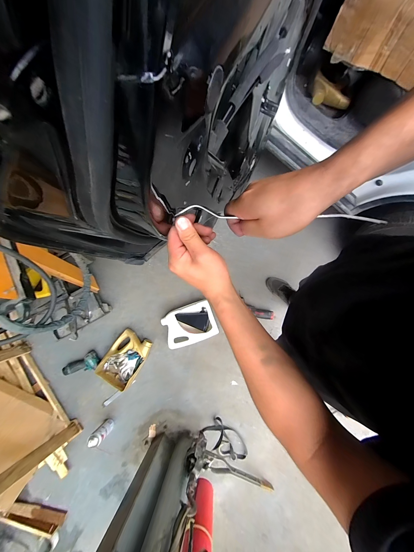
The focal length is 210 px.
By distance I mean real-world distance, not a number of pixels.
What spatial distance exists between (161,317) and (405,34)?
4.983 ft

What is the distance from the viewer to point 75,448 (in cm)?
114.2

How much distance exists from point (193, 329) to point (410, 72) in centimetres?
136.2

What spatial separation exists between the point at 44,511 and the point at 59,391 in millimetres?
595

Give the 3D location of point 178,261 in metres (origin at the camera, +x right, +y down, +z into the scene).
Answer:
(-0.037, -0.019, 0.273)

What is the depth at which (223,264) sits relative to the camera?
0.940 feet

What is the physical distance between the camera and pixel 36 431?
1.06m

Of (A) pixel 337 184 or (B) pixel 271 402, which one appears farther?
(B) pixel 271 402

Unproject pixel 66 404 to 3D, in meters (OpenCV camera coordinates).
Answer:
(-0.816, 0.748, 1.217)

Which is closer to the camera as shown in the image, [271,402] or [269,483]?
[271,402]

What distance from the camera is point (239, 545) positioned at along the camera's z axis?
106.0 centimetres

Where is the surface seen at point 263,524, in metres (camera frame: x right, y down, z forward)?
(0.296, 1.301, 1.098)

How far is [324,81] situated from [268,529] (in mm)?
2237

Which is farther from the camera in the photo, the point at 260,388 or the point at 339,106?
the point at 339,106

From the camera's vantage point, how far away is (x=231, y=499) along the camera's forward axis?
111.4 centimetres

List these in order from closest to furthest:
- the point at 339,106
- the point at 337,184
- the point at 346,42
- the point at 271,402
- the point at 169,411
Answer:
the point at 337,184, the point at 271,402, the point at 346,42, the point at 339,106, the point at 169,411

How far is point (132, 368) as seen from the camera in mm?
1202

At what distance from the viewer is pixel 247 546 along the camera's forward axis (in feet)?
3.47

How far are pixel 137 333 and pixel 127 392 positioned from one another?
345 millimetres

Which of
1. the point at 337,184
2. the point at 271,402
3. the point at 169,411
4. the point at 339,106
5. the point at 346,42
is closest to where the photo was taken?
the point at 337,184

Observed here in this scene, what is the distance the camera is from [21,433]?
102.0 cm

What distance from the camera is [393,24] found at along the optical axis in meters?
0.68

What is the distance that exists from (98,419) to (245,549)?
39.19 inches
